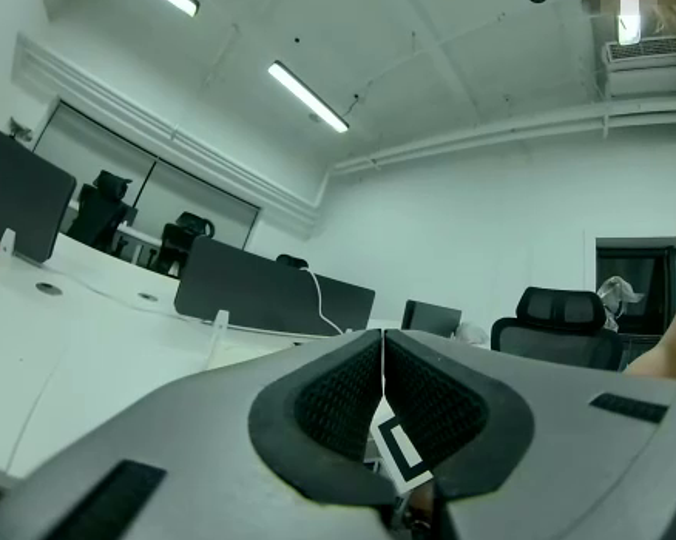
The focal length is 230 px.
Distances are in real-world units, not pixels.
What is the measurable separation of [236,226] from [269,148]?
4.416 feet

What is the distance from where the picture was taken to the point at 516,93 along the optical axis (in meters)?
1.63

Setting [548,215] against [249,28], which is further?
[249,28]

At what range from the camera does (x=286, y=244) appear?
400.2 cm

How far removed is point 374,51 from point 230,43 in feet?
6.08

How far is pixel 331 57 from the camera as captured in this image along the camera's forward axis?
210.5 cm

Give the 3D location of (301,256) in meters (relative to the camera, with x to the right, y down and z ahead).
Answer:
(-0.641, -0.223, 4.175)

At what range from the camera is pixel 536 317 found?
74.1cm

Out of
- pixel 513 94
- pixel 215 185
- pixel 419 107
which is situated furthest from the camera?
pixel 215 185

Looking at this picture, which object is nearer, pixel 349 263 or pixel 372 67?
pixel 372 67

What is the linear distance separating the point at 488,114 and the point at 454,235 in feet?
5.42

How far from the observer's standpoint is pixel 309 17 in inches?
64.09

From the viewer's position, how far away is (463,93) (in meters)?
1.86

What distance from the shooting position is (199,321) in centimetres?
71.7

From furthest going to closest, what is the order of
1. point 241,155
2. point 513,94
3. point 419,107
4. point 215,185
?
point 215,185 → point 241,155 → point 419,107 → point 513,94

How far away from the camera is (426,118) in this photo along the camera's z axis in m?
2.54

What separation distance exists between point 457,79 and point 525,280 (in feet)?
7.20

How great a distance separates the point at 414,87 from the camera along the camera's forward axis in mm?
2137

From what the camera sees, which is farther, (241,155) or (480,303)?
(241,155)

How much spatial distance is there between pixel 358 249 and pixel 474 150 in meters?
2.05

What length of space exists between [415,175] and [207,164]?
2997 millimetres

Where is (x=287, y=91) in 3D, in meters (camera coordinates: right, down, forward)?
(-0.816, -2.468, 2.726)

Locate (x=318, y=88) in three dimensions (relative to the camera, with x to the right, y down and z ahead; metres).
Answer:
(-0.363, -2.480, 2.655)
